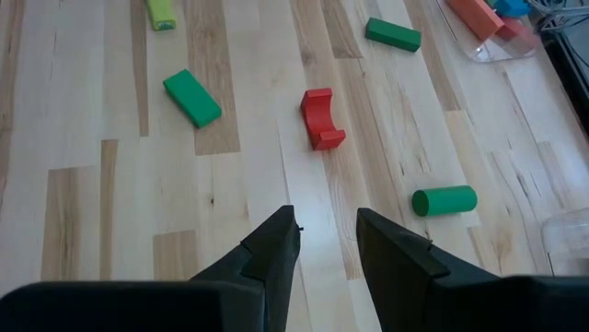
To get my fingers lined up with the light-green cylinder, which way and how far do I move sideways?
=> right: 15.0 centimeters
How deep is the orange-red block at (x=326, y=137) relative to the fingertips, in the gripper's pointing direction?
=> 20.2 centimeters
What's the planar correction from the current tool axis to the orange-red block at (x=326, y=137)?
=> right: 1.7 centimeters, then down: 2.4 centimeters
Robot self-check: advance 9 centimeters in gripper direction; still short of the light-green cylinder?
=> yes
